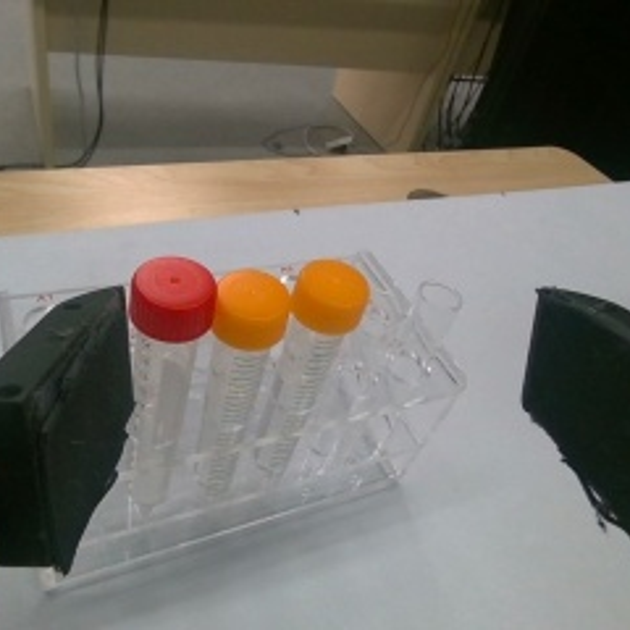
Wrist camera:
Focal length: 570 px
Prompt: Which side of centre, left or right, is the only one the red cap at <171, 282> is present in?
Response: Left

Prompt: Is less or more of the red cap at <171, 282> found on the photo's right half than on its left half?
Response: Less

